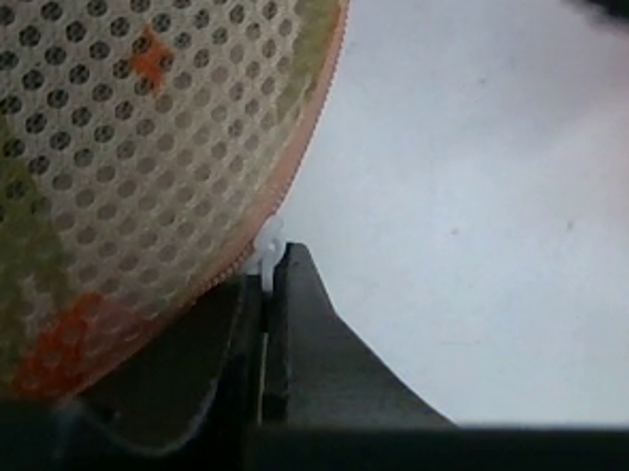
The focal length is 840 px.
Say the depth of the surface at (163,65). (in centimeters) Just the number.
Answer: 10.2
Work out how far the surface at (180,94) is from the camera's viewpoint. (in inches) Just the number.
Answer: 4.1
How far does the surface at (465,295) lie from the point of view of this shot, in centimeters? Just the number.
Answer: 23.9
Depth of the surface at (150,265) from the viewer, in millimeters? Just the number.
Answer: 106
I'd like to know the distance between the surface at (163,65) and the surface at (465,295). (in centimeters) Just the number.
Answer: 15.5
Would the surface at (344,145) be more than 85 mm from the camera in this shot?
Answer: Yep.
